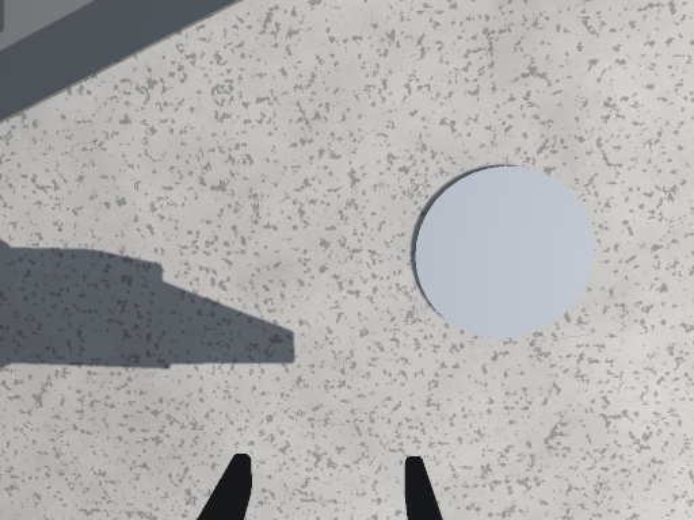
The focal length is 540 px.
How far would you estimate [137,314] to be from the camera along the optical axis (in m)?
0.286

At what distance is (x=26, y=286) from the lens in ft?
0.942

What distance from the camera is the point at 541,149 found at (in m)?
0.255

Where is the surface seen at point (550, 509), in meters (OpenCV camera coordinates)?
(0.111, 0.136, 0.291)

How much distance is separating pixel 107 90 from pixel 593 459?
1.028 feet

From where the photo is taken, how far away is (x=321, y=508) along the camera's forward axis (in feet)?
0.986

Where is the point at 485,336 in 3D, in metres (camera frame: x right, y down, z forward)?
(0.070, 0.039, 0.271)

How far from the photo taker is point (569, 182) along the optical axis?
0.844 feet

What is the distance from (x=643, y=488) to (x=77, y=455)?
312 millimetres

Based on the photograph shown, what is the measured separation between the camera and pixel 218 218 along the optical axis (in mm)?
273

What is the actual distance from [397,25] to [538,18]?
0.064 m

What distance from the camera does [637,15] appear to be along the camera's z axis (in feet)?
0.792

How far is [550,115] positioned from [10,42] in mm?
1187

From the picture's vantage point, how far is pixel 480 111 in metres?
0.254

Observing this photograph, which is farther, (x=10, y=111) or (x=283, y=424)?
(x=10, y=111)

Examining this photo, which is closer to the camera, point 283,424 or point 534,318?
point 534,318

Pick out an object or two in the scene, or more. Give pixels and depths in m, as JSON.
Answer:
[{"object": "coaster", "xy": [504, 252], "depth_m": 0.262}]

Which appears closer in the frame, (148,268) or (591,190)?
(591,190)
